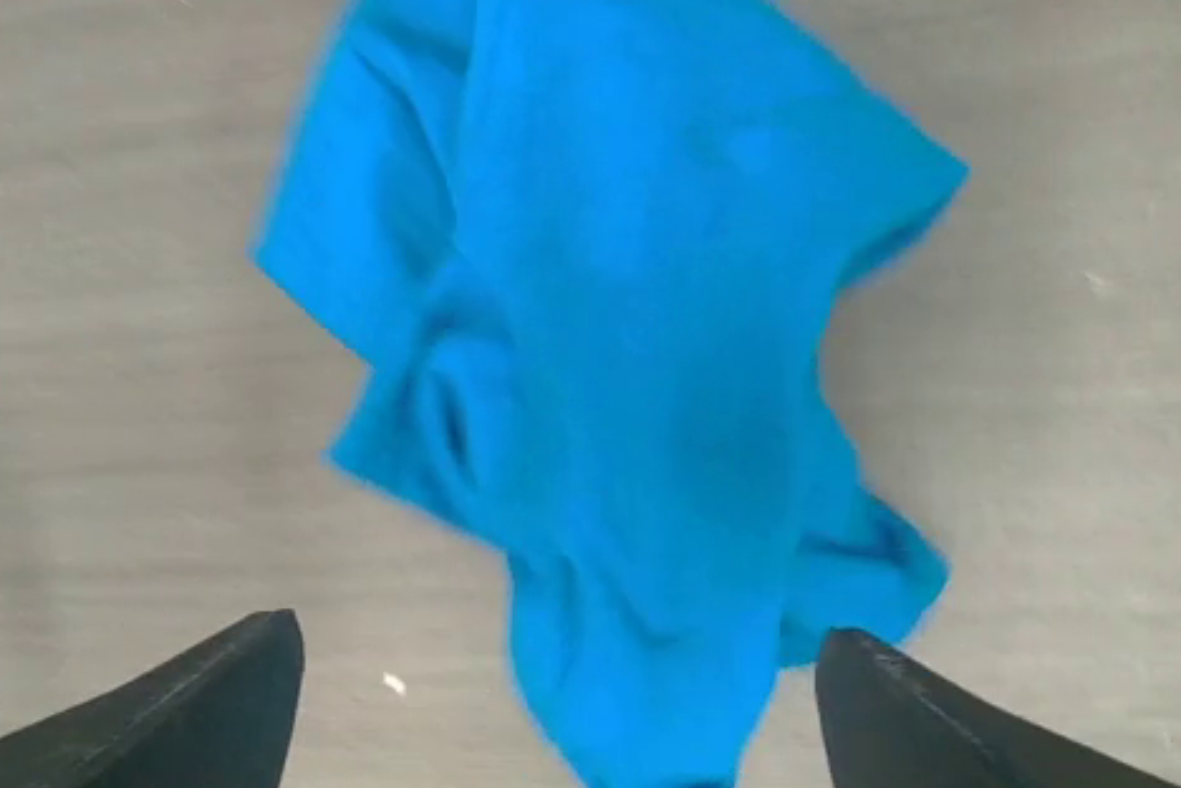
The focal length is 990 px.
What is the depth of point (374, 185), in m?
0.291
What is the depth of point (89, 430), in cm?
36.6
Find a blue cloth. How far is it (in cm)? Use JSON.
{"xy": [586, 190], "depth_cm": 24.5}
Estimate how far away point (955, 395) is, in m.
0.302
